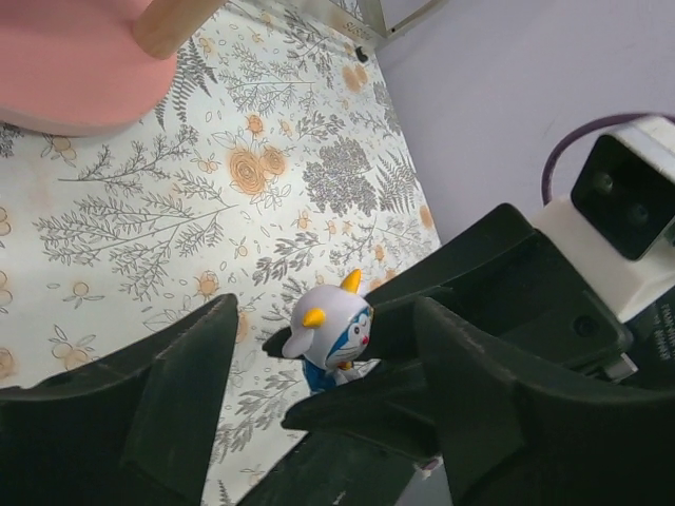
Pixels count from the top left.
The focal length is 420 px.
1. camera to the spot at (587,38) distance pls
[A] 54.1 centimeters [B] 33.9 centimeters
[A]
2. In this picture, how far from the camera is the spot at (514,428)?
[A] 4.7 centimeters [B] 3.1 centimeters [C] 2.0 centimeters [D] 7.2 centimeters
[D]
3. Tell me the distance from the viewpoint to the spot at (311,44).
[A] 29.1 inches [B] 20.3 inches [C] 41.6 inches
[B]
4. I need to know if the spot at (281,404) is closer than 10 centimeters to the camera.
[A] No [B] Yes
[A]
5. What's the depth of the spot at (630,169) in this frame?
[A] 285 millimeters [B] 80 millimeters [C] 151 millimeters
[C]
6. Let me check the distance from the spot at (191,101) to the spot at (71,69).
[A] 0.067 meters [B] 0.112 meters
[B]
